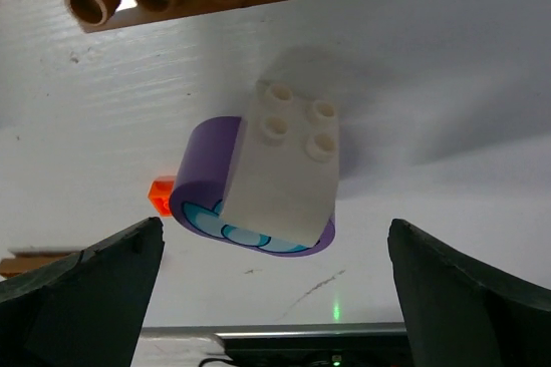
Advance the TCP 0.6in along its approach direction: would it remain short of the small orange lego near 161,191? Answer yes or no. Yes
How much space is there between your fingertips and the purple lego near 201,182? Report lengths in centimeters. About 3.3cm
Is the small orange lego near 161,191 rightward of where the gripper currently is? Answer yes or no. No
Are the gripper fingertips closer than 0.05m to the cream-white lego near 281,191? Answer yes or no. Yes
